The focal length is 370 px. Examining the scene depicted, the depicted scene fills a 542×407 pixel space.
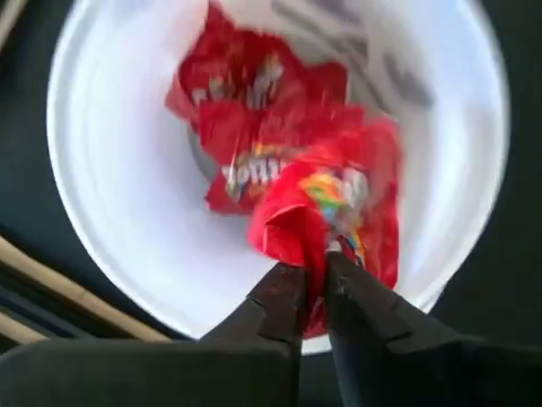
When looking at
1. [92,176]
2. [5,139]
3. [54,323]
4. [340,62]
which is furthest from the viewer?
[54,323]

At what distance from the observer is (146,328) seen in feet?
0.890

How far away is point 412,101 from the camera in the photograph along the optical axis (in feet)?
0.506

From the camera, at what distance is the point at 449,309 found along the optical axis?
0.873 ft

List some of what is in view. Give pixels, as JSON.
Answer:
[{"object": "red candy", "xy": [328, 221]}]

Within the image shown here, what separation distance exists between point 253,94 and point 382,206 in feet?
0.240

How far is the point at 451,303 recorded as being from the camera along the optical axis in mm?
265

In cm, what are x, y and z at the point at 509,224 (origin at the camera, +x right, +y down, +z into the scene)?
(16.7, 1.5, 24.7)

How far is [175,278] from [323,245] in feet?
0.219

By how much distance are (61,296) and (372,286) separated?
0.847 feet

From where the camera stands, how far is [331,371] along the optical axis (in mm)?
278

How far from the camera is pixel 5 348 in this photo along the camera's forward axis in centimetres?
26.9

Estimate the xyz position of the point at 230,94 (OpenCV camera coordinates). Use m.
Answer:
(-0.017, -0.047, 0.158)

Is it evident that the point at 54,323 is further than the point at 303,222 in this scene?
Yes

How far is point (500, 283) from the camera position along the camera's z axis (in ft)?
0.854

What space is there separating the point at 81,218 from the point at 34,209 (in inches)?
5.93

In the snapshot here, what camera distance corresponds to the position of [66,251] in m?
0.254

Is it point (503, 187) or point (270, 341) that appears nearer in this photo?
point (270, 341)
